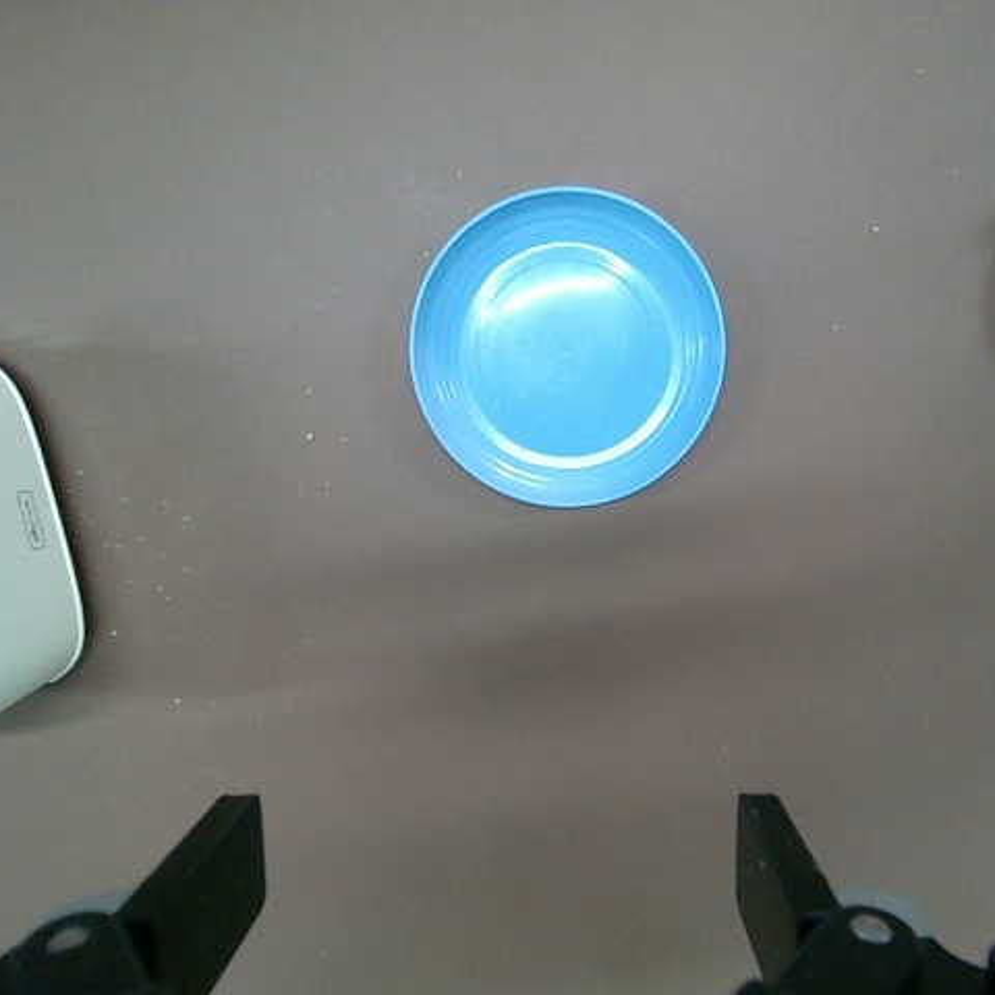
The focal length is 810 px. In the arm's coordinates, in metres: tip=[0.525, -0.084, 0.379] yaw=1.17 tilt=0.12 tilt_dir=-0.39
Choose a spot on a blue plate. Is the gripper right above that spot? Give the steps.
Blue plate: at (569, 340)
Spot straight below the gripper: (537, 482)
Gap right in the image ~ 0.022 m
Gap up in the image ~ 0.091 m
Image right, in the arm's axes = (cos(yaw), sin(yaw)) = (cos(1.17), sin(1.17)) = (0.390, 0.921)
Image up, in the arm's axes = (-sin(yaw), cos(yaw)) = (-0.921, 0.390)
Move = gap right * image right + gap up * image up = 0.022 * (0.390, 0.921) + 0.091 * (-0.921, 0.390) = (-0.075, 0.056) m
New position = tip + move = (0.525, -0.084) + (-0.075, 0.056) = (0.450, -0.028) m
Length of the move = sqrt((-0.075)**2 + 0.056**2) = 0.094 m
Lined up (within 0.02 m)? 0.094 >= 0.02, so no
